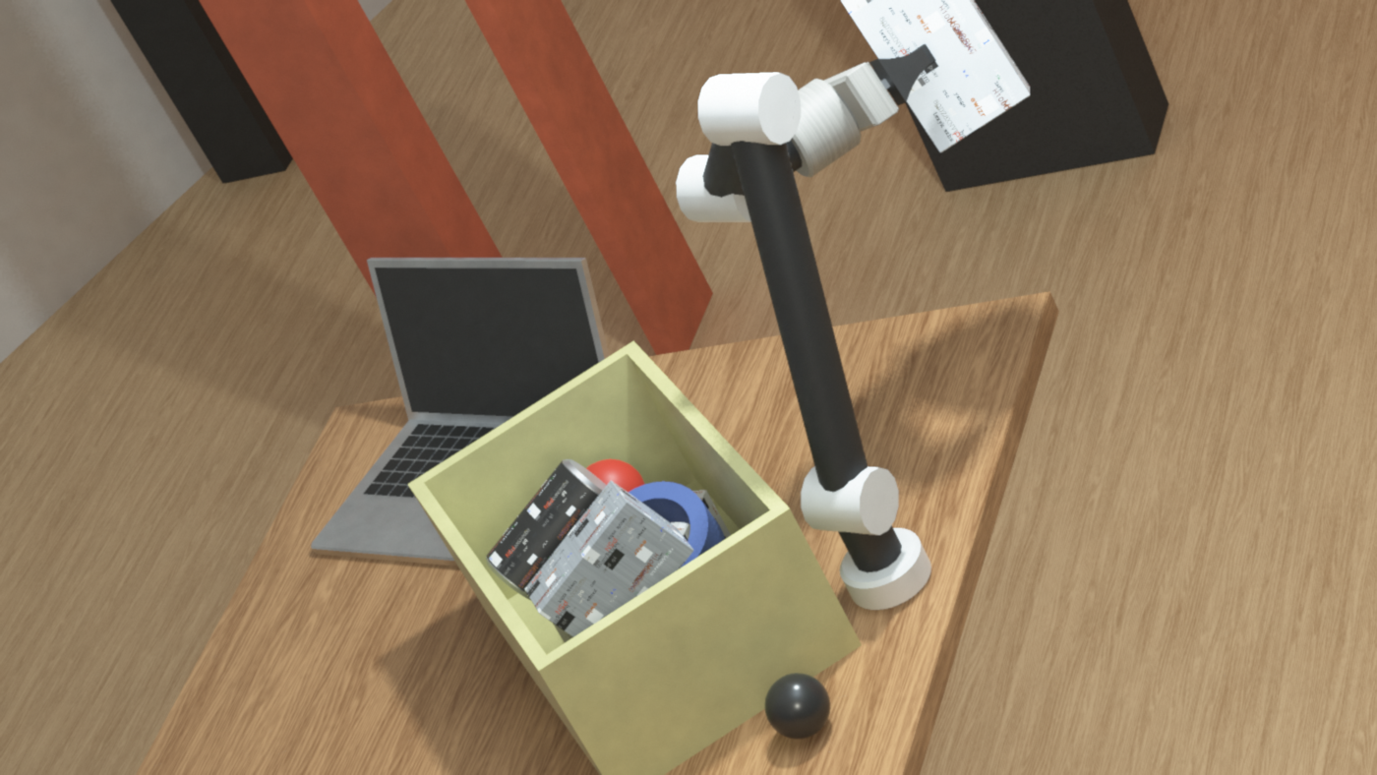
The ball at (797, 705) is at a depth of 2.7 m.
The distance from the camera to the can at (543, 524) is 2.8 m.
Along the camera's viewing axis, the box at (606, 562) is 2.7 m out.
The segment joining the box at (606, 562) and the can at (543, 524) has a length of 0.1 m.
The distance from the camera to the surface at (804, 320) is 2.7 m.
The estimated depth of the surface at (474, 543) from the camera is 3.0 m.
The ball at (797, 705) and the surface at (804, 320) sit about 0.3 m from each other.
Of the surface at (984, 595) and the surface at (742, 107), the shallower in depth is the surface at (742, 107).
